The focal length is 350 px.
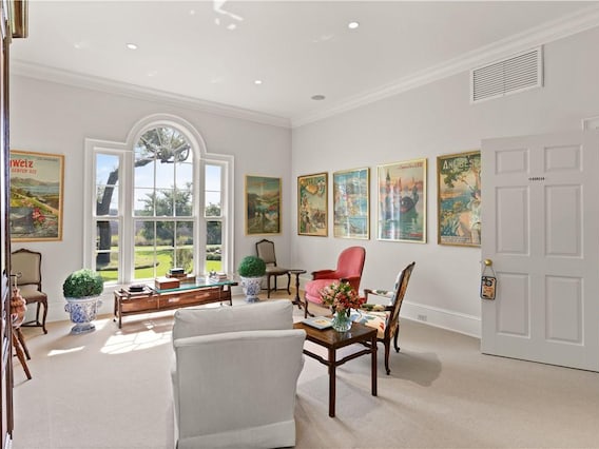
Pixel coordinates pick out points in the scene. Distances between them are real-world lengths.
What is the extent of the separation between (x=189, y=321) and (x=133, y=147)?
4.19m

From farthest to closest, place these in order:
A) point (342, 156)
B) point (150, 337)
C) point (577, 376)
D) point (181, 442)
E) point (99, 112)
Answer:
1. point (342, 156)
2. point (99, 112)
3. point (150, 337)
4. point (577, 376)
5. point (181, 442)

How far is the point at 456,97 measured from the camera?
177 inches

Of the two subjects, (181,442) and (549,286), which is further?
(549,286)

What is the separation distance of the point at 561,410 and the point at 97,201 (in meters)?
5.75

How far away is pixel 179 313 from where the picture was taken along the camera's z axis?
203 cm

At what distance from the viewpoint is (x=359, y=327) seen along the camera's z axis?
9.67 ft

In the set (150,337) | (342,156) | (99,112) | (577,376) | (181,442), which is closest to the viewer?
(181,442)

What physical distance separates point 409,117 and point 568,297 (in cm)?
293

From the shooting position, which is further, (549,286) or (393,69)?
(393,69)

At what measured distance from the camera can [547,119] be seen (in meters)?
3.76

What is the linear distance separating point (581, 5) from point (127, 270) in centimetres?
623

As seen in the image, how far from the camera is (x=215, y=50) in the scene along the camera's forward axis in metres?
4.06

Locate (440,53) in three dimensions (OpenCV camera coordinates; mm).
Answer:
(1670, -2038, 4213)

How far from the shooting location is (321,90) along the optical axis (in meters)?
5.39

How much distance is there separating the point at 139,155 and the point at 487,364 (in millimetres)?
5377

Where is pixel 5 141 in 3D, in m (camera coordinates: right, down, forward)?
(-1.46, -0.41, 1.72)

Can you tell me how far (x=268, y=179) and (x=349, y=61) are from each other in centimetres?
297

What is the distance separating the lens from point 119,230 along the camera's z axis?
526 centimetres

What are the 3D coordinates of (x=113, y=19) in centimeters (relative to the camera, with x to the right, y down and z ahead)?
(-184, -202, 343)

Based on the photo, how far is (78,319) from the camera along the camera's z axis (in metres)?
4.20

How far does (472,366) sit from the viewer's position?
11.1ft

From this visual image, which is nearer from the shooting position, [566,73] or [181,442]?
[181,442]
